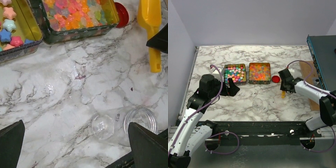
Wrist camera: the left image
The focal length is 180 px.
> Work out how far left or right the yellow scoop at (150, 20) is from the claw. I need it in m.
0.171m to the right
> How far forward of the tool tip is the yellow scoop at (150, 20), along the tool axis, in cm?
35.3cm
